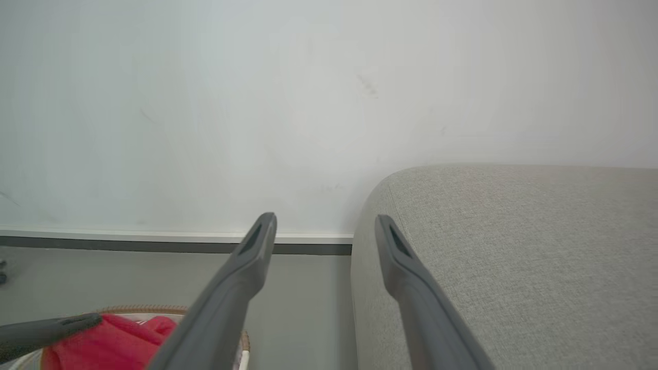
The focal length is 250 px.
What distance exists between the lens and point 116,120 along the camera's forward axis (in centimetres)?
48.8

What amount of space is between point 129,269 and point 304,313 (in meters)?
0.473

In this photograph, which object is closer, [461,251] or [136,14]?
[461,251]

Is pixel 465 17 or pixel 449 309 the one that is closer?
pixel 449 309

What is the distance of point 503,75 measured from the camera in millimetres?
441

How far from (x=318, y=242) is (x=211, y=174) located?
1.005ft

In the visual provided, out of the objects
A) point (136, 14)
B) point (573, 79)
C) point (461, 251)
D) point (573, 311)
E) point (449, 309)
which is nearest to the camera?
point (449, 309)

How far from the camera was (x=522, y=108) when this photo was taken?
0.473 m

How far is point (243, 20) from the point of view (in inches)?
15.69

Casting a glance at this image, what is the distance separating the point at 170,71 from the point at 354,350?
63.0 cm

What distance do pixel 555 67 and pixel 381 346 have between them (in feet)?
1.861

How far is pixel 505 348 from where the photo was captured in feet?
0.538

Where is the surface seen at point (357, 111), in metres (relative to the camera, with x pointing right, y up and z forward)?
(0.056, 0.180, 0.481)

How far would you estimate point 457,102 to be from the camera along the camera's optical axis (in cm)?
46.9

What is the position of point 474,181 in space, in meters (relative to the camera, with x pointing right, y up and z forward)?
(0.193, 0.031, 0.326)

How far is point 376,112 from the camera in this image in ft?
1.580

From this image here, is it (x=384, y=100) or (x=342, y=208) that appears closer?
(x=384, y=100)

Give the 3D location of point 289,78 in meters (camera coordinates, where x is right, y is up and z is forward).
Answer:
(-0.069, 0.229, 0.449)

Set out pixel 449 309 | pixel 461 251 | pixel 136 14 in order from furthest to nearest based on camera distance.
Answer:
pixel 136 14 → pixel 461 251 → pixel 449 309

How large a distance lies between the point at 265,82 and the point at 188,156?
0.236m

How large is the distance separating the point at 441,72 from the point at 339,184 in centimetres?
29.5

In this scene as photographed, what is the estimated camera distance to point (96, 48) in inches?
16.37

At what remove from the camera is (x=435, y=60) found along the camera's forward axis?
0.430 meters
